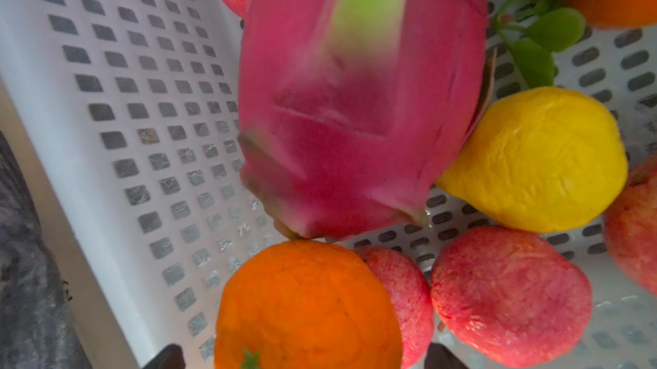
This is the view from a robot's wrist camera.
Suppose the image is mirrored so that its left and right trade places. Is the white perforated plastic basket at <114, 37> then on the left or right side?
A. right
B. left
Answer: A
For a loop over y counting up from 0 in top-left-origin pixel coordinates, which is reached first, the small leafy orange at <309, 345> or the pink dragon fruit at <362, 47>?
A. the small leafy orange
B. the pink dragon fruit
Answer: B
